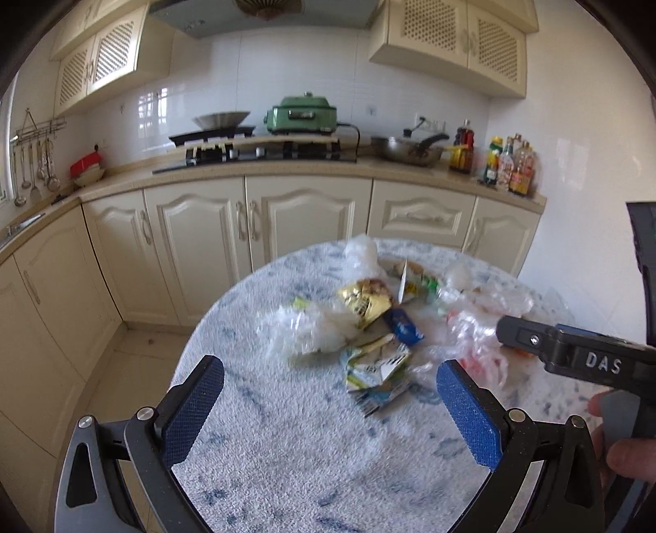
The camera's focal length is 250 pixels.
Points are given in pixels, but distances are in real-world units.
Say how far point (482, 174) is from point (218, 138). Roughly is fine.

~117 centimetres

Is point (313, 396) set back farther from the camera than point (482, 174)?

no

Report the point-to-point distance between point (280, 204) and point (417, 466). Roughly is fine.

~80 centimetres

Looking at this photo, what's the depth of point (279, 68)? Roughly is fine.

~93 centimetres

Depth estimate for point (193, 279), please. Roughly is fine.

~96 centimetres

